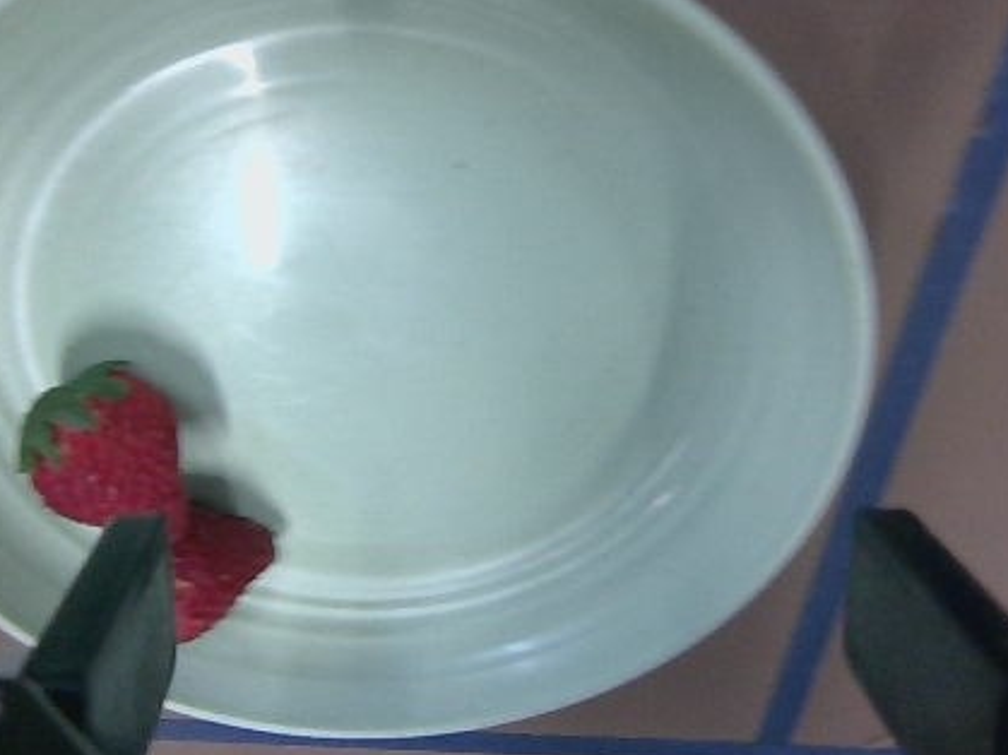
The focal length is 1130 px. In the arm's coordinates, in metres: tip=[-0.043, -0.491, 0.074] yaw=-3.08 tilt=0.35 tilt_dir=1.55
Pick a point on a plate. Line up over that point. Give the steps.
Plate: pixel (479, 253)
Spot straight below the gripper: (501, 267)
Gap right in the picture ≈ -0.004 m
Gap up in the picture ≈ 0.002 m
Picture right, in the arm's axes = (cos(yaw), sin(yaw)) = (cos(-3.08), sin(-3.08)) = (-0.998, -0.062)
Picture up, in the arm's axes = (-sin(yaw), cos(yaw)) = (0.062, -0.998)
Move = gap right × picture right + gap up × picture up = -0.004 × (-0.998, -0.062) + 0.002 × (0.062, -0.998) = (0.004, -0.002) m
Target = tip + move = (-0.043, -0.491) + (0.004, -0.002) = (-0.039, -0.493) m
Distance to move = √(0.004² + (-0.002)²) = 0.004 m
Lined up before moving (within 0.02 m)? 0.004 < 0.02, so yes
